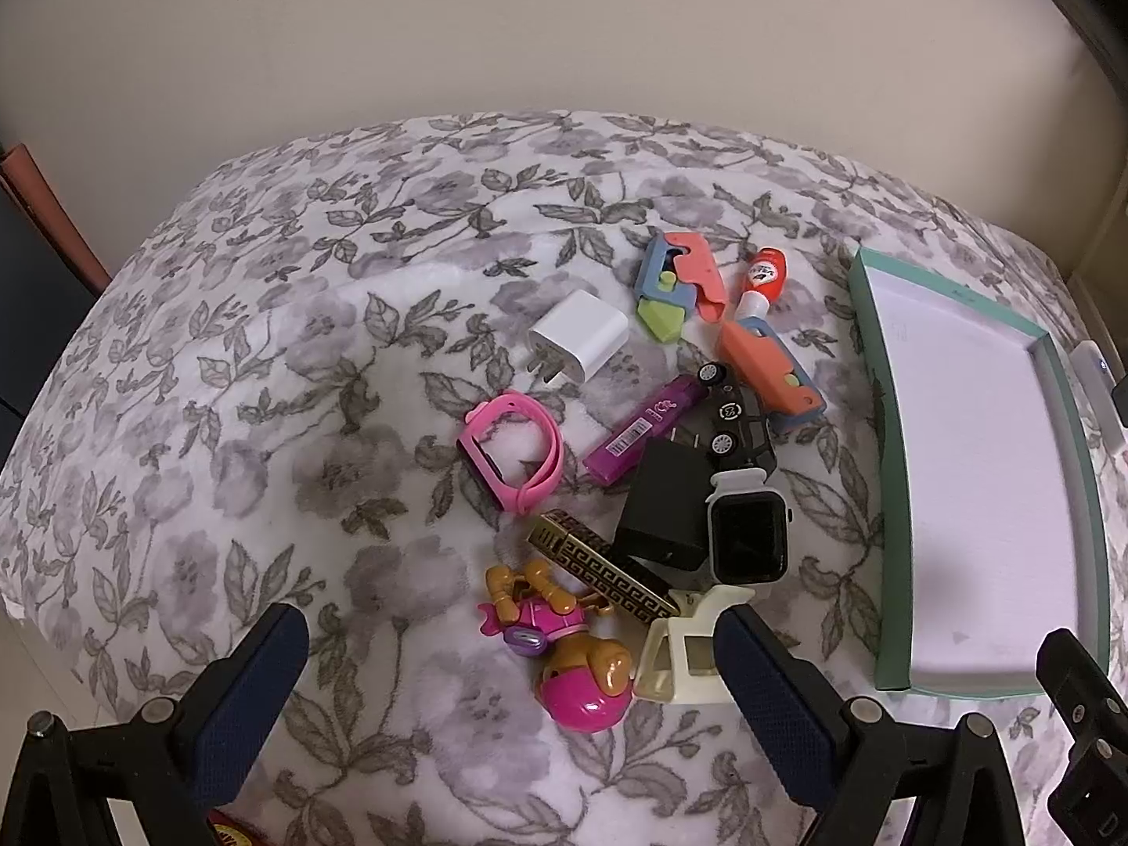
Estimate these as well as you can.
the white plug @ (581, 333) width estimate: 56 millimetres
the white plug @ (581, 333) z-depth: 252 millimetres
